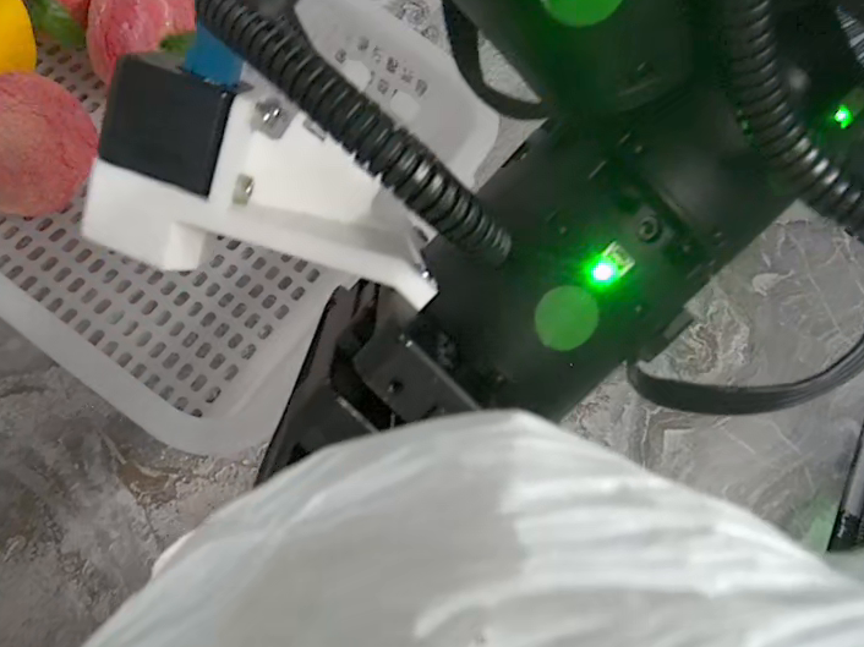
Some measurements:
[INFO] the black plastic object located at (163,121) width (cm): 2.8
